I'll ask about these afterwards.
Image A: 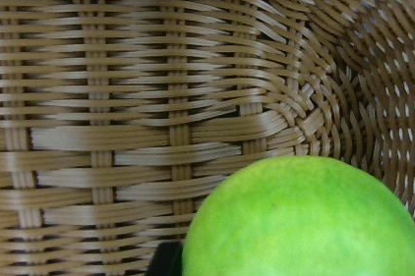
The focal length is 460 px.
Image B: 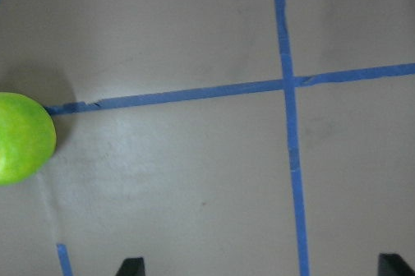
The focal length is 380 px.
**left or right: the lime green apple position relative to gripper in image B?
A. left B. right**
A

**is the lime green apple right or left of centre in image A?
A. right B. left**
A

